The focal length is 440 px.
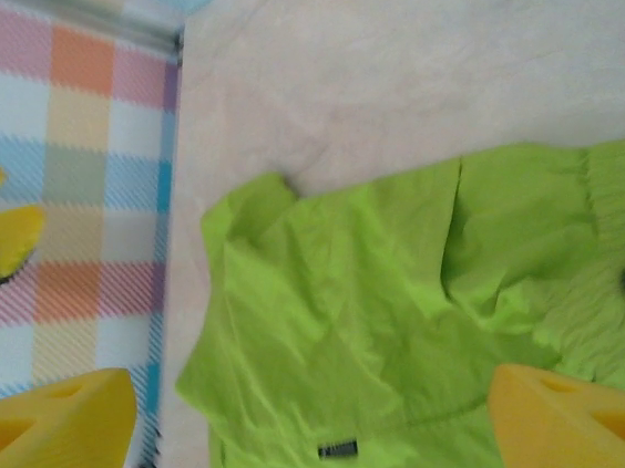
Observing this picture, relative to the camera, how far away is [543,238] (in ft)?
0.814

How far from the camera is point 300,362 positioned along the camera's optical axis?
1.243 ft

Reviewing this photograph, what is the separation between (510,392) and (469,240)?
208 millimetres

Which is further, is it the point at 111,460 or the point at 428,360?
the point at 428,360

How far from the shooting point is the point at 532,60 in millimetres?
290

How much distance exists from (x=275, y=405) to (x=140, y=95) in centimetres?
56.3

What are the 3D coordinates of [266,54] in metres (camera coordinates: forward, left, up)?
(0.504, 0.054, 0.211)

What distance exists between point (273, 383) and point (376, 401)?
10.4 cm

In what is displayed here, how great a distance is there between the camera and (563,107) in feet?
0.905

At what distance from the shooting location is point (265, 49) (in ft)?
1.662

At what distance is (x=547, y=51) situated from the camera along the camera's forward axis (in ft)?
0.929

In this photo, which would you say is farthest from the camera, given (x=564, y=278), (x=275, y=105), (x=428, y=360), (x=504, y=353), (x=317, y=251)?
(x=275, y=105)

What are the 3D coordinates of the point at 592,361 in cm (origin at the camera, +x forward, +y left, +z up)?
(18.3, -11.6, -5.3)

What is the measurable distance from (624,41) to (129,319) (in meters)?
0.712

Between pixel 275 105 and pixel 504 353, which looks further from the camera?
pixel 275 105

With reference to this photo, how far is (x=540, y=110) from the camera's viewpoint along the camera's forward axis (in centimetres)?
28.6

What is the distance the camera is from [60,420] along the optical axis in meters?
0.068

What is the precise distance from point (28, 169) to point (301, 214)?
0.446 m

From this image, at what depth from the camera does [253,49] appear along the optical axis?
1.718 ft

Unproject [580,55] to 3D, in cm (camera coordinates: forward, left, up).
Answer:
(26.9, -16.6, 11.1)

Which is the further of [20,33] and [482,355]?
[20,33]

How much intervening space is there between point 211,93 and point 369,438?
1.553 ft

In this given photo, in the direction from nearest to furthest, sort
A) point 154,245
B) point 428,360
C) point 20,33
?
point 428,360, point 20,33, point 154,245
